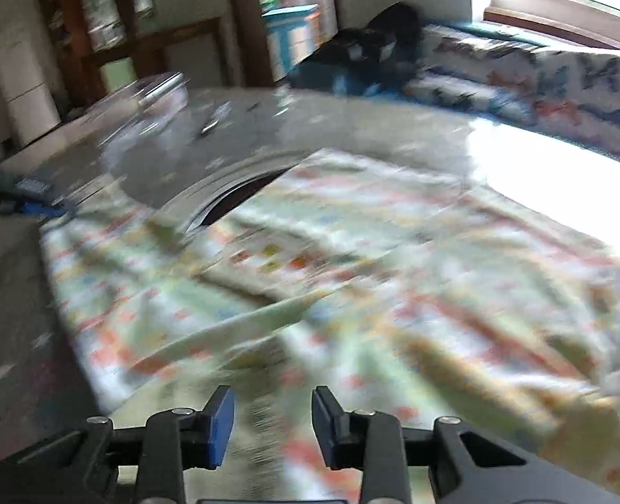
camera range to point (414, 353) (millimeters) = 202
nearest pick (point (44, 137), point (351, 289)) = point (351, 289)
measured depth of point (367, 152) (millimeters) = 424
point (21, 300) range from camera (millimeters) = 278
depth at point (67, 292) (millimeters) = 271
point (136, 134) distance from lens (millimeters) = 557
point (414, 353) to point (67, 292) straight line (millimeters) = 266
d(point (44, 137), point (136, 134)) (millimeters) = 4030
